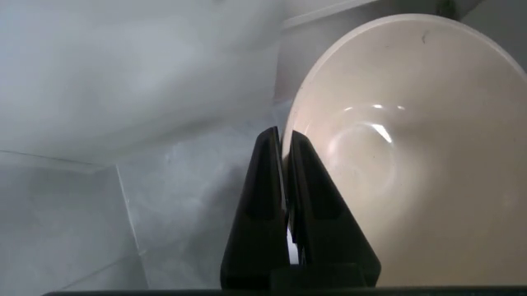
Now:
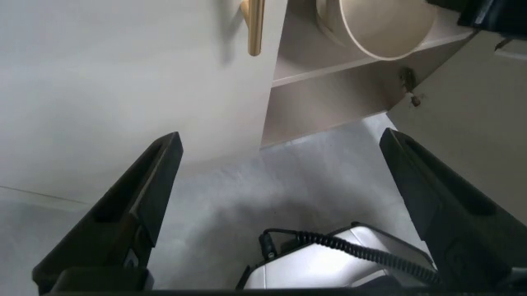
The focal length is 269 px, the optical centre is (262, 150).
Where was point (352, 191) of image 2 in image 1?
hidden
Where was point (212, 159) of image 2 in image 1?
[221, 115]
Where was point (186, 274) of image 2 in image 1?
[204, 230]
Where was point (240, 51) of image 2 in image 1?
out of view
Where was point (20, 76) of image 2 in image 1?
out of view
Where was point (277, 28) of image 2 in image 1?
out of view
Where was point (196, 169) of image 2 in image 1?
[205, 127]
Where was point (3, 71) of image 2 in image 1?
out of view
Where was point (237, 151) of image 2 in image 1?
[247, 106]
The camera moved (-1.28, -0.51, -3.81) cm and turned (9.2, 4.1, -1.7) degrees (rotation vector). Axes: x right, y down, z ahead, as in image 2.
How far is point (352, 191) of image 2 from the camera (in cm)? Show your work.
Same point in image 1: hidden, so can't triangulate
Depth by eye: about 78.0 cm
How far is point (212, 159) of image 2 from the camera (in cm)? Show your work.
Same point in image 1: (221, 115)
Lens distortion: small
With the camera's turn undone = (221, 115) rotated by (-9.2, -4.1, 1.7) degrees = (202, 157)
Disparity in x = 202 - 212 = -10 px
Pixels from centre = 202 - 262 = -60 px
Depth = (focal length * move right - pixels from centre * move ahead) / disparity = (269 * (-1.28) - (-60) * (-3.81)) / (-10) = (-344.32 - 228.6) / (-10) = -572.92 / (-10) = 57.3 cm
